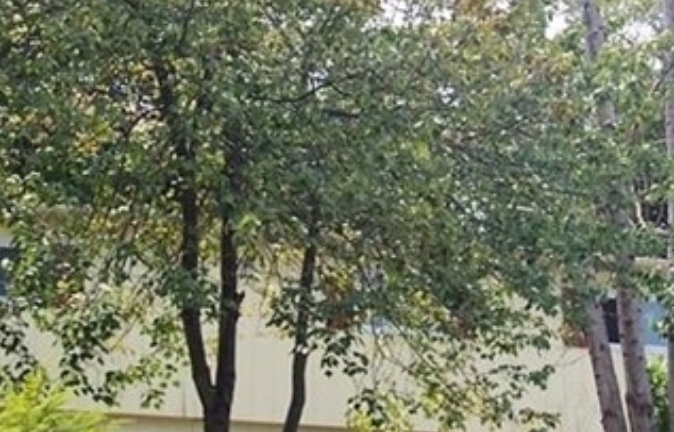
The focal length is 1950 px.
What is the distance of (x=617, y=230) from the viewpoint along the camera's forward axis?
1860 cm

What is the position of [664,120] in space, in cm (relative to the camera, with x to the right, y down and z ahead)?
(436, -127, 2585)

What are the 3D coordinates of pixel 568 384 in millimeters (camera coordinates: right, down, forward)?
(3415, 2475, 28792)

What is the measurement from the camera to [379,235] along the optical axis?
56.6ft

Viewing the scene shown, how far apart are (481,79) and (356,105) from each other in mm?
1245

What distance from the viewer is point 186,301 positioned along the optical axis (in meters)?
16.6

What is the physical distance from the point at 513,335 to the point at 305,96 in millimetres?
3301

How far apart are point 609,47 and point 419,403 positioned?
427cm

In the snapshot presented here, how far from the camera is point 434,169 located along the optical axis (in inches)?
670

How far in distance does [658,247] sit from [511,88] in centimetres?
312

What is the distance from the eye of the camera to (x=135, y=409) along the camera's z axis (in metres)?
25.4

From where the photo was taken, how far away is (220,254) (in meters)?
18.0

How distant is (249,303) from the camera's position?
24.9 m

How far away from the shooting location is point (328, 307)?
17.3 meters

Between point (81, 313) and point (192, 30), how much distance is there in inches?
125

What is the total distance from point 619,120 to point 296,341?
4.30 meters

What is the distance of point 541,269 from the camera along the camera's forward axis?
697 inches

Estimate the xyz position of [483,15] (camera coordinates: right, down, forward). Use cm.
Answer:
(133, -182, 1769)
